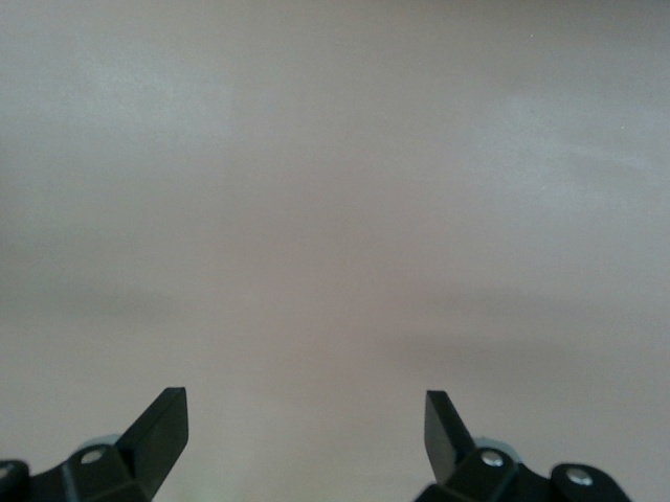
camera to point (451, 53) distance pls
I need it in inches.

roughly 19.9 in

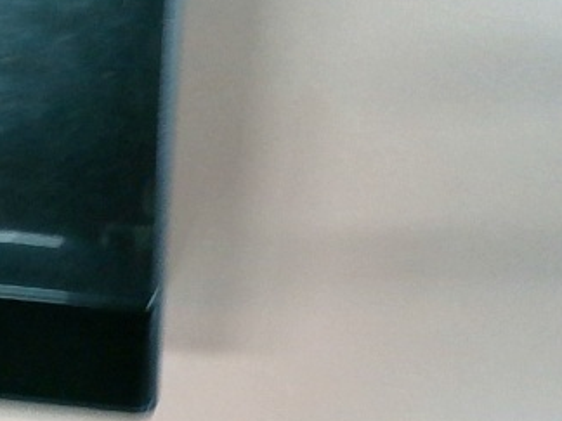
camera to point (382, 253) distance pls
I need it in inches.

roughly 16.4 in

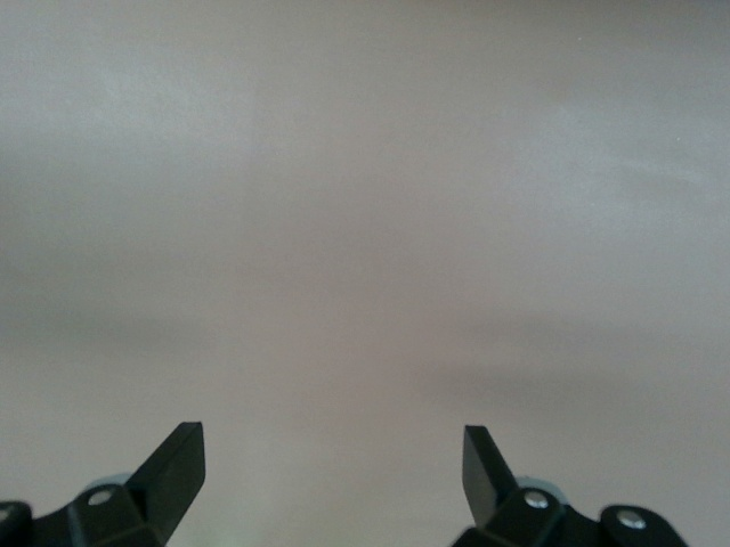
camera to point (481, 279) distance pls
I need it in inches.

roughly 21.6 in

